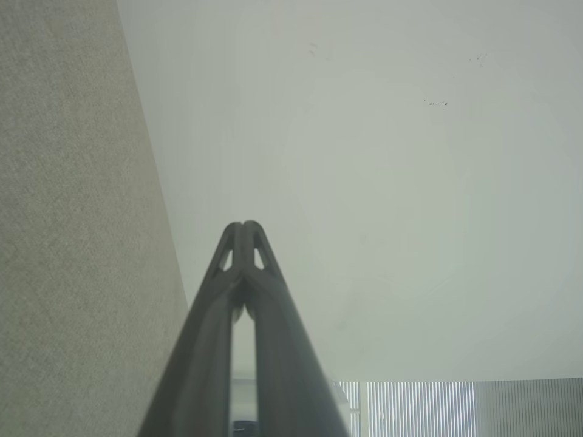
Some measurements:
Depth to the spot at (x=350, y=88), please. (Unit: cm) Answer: 53.8
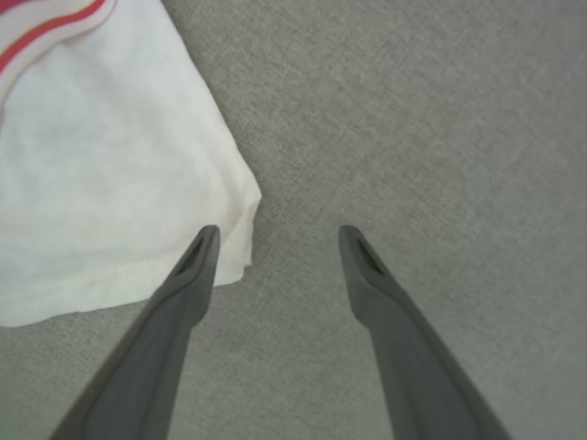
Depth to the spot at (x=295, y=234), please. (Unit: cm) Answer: 14.0
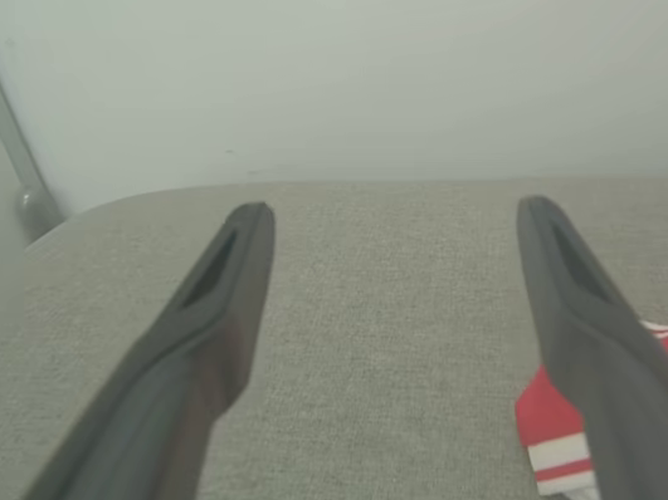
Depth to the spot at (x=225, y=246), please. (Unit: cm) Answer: 9.8
